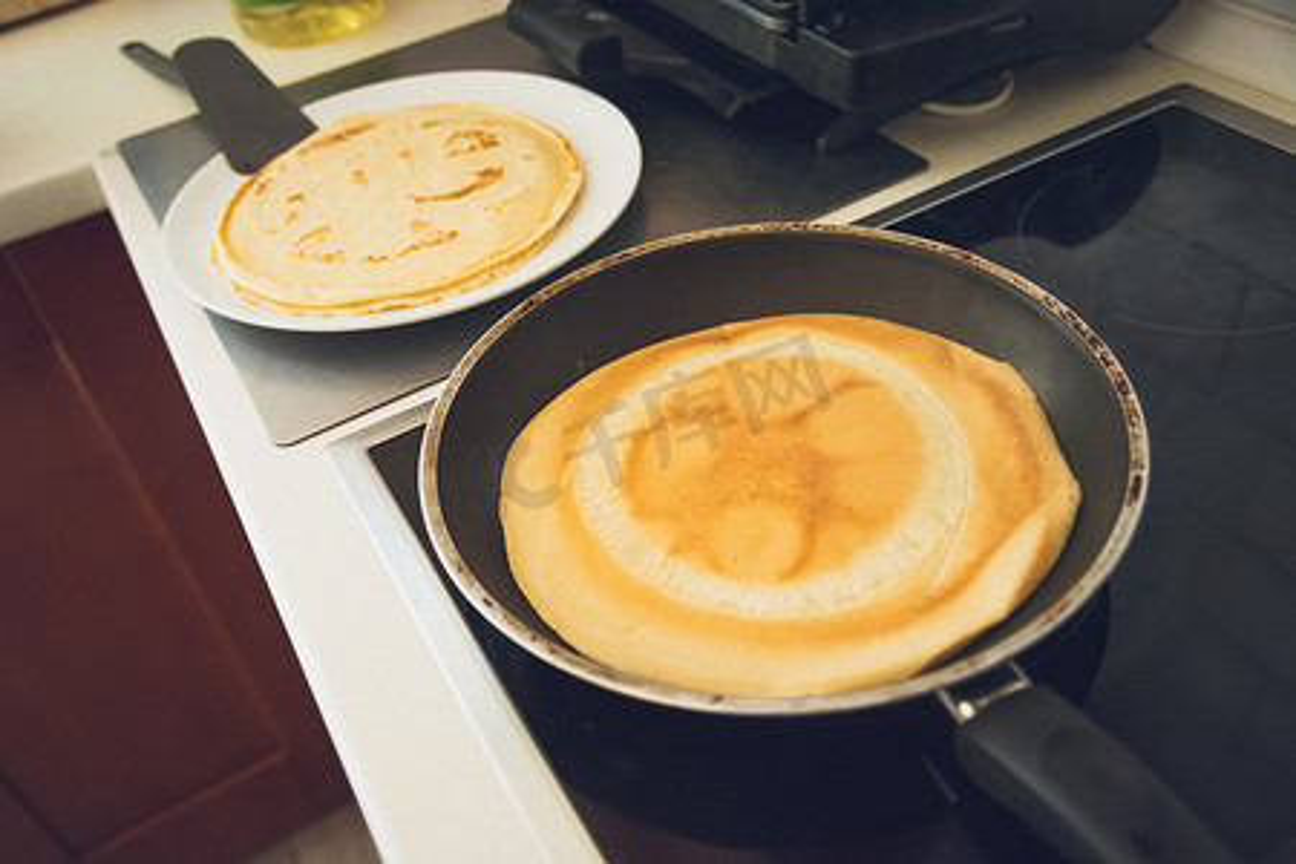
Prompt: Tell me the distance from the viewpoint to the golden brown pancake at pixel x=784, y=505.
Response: 54.9cm

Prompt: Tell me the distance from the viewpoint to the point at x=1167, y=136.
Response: 78.7cm

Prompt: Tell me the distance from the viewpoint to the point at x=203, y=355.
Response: 70.4cm

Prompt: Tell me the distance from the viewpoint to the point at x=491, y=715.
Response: 52.5cm

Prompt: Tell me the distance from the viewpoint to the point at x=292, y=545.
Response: 59.9cm

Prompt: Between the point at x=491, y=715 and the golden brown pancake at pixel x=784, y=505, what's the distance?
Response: 13.4cm

